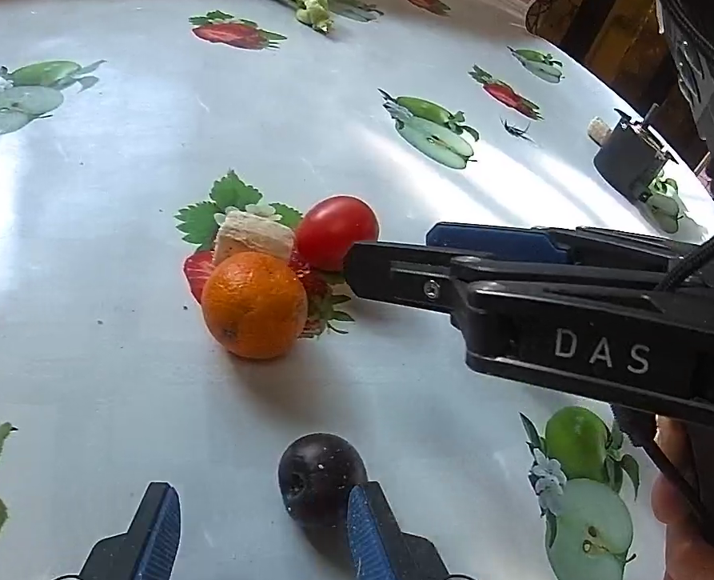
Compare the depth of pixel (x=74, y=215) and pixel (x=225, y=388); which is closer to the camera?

Pixel (x=225, y=388)

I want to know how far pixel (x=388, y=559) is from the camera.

3.3 inches

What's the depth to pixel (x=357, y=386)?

7.1 inches

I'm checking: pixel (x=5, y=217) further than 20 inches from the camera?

Nope

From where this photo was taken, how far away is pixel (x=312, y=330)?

7.4 inches

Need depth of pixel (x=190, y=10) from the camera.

14.7 inches

